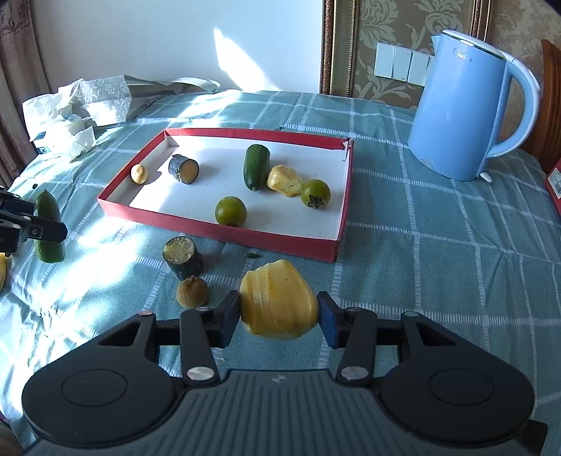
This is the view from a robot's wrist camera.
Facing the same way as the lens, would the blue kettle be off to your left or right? right
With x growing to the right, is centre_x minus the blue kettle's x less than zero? yes
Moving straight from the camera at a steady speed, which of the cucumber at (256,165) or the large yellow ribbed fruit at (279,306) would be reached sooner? the large yellow ribbed fruit
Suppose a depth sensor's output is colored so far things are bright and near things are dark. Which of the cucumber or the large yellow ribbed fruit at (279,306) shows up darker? the large yellow ribbed fruit
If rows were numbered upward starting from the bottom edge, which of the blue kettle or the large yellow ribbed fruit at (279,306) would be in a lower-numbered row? the large yellow ribbed fruit
